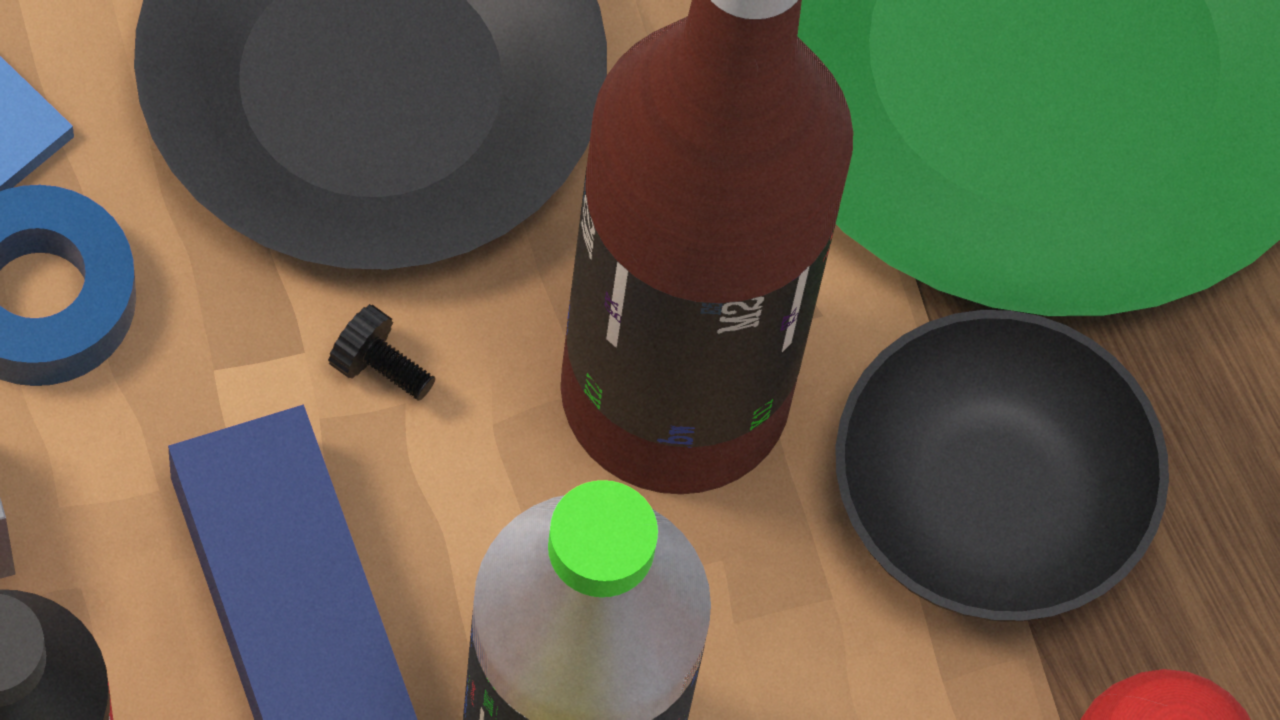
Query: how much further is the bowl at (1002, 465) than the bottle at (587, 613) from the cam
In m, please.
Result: 0.20 meters
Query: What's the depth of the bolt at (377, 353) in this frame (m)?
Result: 1.45 meters
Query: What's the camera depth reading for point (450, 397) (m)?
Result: 1.47 meters
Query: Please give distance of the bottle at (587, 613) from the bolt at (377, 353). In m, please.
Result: 0.21 meters
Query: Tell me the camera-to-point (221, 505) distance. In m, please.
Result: 1.42 meters
